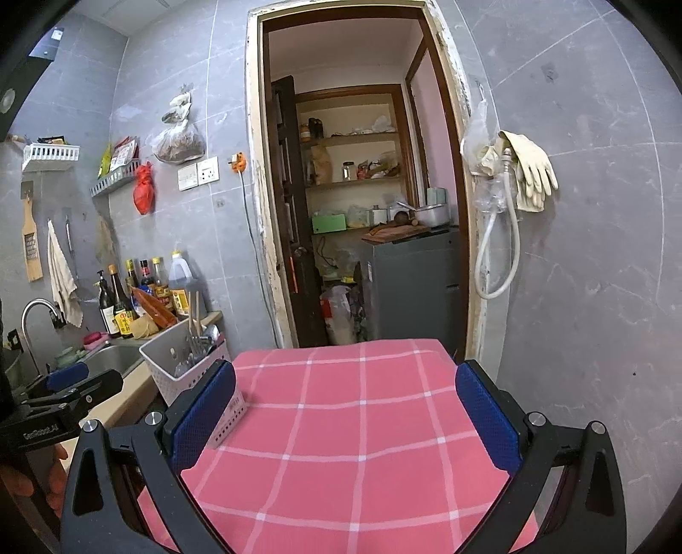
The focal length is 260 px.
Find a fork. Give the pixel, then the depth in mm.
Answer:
[197,343], 347 mm

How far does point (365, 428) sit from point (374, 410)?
0.123ft

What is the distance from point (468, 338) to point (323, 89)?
2.053 m

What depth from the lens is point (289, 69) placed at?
5.221ft

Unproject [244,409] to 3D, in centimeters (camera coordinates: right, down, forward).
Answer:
(-16.6, 20.6, 38.6)

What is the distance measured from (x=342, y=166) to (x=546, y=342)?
1921 mm

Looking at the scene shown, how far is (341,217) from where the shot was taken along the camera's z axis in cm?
191.4

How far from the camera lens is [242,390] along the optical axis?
0.439m

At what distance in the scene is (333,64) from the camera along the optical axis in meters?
1.586

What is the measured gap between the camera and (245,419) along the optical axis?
370mm

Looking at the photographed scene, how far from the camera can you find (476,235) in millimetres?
807

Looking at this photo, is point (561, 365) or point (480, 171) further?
point (480, 171)

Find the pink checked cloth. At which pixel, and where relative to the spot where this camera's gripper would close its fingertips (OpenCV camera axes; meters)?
(361, 426), offset (0.026, 0.164, 0.210)

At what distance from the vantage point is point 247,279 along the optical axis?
2.807 ft

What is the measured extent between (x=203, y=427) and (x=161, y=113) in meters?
1.161

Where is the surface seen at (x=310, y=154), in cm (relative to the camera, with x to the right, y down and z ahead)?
(-25.9, -105.7, 188.6)

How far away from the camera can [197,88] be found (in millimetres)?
650

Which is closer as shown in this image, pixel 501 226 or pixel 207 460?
pixel 207 460

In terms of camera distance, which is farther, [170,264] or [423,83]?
[423,83]
